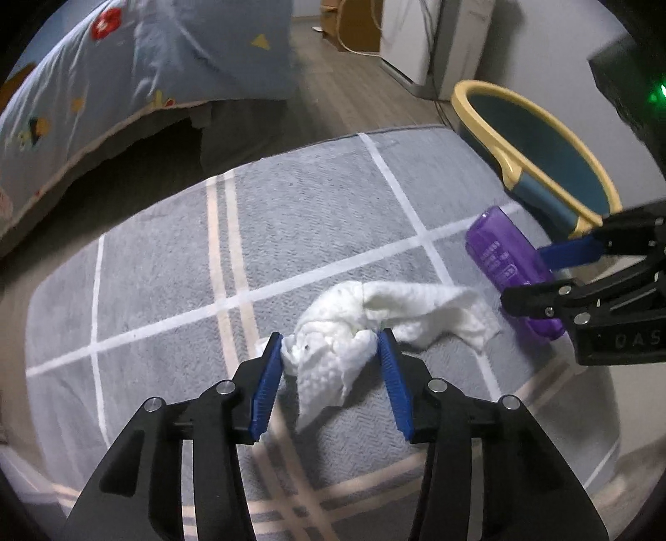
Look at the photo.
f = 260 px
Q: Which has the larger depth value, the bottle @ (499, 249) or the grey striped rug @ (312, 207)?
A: The grey striped rug is farther.
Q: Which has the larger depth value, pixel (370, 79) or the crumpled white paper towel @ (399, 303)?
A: Pixel (370, 79) is farther.
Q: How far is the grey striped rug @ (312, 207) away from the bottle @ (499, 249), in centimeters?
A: Estimated: 12.1 cm.
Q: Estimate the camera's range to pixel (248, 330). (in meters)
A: It's about 0.132 m away.
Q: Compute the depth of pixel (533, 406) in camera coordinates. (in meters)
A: Its depth is about 0.105 m.
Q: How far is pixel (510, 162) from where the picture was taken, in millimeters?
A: Close to 155 mm.
